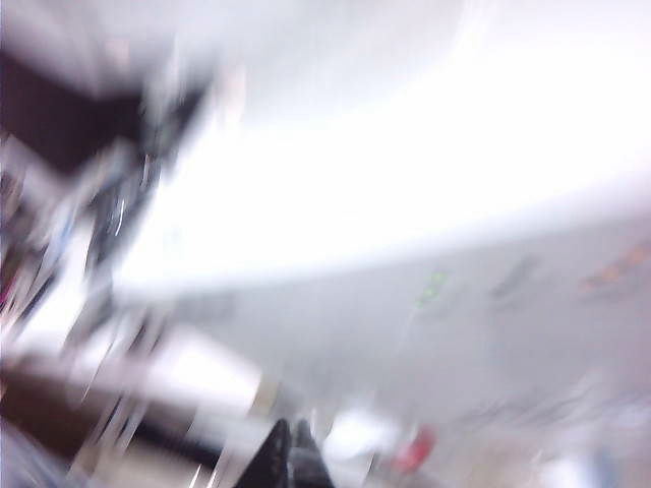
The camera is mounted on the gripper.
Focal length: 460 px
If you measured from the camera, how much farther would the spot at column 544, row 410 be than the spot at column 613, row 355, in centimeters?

4.4

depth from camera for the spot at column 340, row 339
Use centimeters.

18.8

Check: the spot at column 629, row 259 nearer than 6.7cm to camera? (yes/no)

No.

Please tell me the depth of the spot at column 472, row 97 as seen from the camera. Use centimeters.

13.7

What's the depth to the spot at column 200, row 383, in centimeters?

53.4

